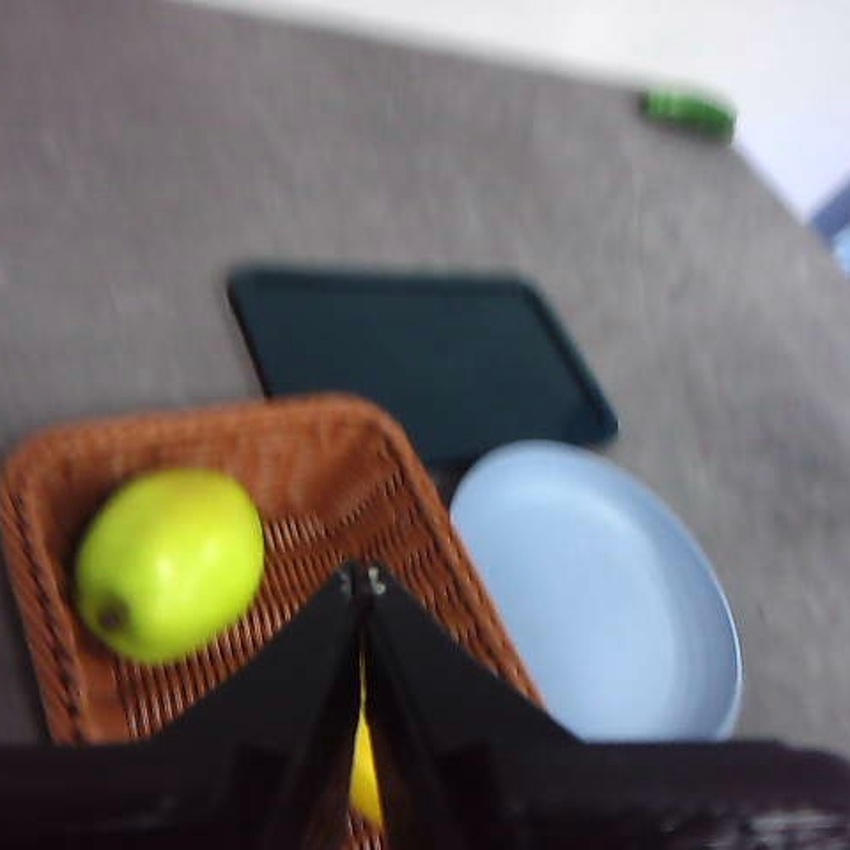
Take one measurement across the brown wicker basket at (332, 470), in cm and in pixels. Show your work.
True size ≈ 19.9 cm
Edge pixels: (13, 588), (459, 544)
Apparent size = √((459 - 13)² + (588 - 544)²) = 448 px
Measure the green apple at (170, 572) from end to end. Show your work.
True size ≈ 7.5 cm
Edge pixels: (170, 470), (170, 659)
Apparent size = 659 - 470 = 189 px
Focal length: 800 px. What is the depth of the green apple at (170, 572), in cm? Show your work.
Distance from the camera = focal length · true size / apparent size = 800 · 7.5 / 189 = 31.7 cm
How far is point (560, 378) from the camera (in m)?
0.602
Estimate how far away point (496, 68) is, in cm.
87.8
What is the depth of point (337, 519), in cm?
43.1
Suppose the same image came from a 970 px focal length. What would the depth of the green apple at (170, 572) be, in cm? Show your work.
Distance from the camera = focal length · true size / apparent size = 970 · 7.5 / 189 = 38.5 cm
